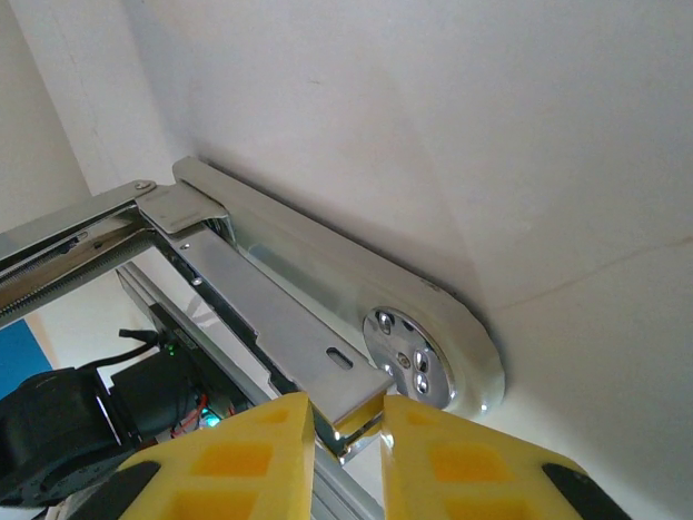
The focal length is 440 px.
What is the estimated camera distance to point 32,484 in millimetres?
287

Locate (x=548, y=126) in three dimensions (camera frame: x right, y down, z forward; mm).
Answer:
(31, -20, 66)

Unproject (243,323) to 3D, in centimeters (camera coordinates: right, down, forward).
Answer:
(-2.8, 1.7, 12.0)

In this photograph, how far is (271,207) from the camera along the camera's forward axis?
0.456 ft

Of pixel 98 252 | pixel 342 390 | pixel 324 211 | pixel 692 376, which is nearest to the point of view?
pixel 692 376

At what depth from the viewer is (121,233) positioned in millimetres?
168

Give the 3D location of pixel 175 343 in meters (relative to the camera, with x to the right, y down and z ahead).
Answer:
(-0.151, 0.073, 0.382)

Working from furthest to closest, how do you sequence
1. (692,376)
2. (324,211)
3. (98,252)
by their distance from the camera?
(98,252), (324,211), (692,376)

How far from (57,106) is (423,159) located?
1.694 ft

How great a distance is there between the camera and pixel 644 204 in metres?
0.060

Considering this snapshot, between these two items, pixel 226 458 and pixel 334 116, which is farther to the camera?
pixel 334 116

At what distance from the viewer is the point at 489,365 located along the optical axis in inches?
3.61

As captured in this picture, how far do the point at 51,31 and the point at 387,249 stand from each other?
0.366 meters

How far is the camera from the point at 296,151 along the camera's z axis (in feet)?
0.410

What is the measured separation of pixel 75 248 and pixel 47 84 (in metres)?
0.409

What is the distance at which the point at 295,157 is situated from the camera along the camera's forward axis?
0.127 m

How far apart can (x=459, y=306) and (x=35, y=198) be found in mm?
610

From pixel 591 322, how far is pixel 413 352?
0.038 metres

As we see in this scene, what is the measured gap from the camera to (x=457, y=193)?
8.5 cm

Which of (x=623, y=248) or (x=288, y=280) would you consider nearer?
(x=623, y=248)

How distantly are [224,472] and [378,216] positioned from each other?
65mm

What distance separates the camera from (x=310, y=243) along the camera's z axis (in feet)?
0.397

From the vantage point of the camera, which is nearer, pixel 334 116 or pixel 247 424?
pixel 247 424
